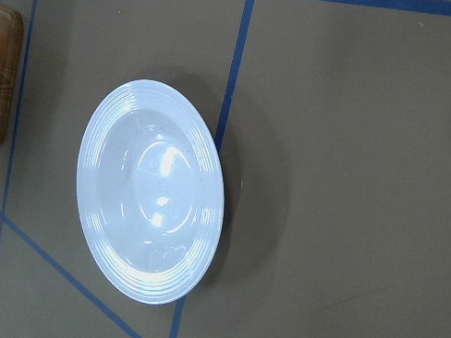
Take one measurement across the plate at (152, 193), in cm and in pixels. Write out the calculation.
Real size ≈ 21.7 cm
Edge pixels: (150, 80), (150, 303)
Size in the image = 303 - 80 = 223 px
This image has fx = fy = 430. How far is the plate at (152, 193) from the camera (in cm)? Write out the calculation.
Depth = focal length * real size / size in the image = 430 * 21.7 / 223 = 41.8 cm
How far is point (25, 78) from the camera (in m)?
0.64
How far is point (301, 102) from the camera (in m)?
0.36
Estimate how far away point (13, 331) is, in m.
0.65
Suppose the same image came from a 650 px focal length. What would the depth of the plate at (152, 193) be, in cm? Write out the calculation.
Depth = focal length * real size / size in the image = 650 * 21.7 / 223 = 63.3 cm
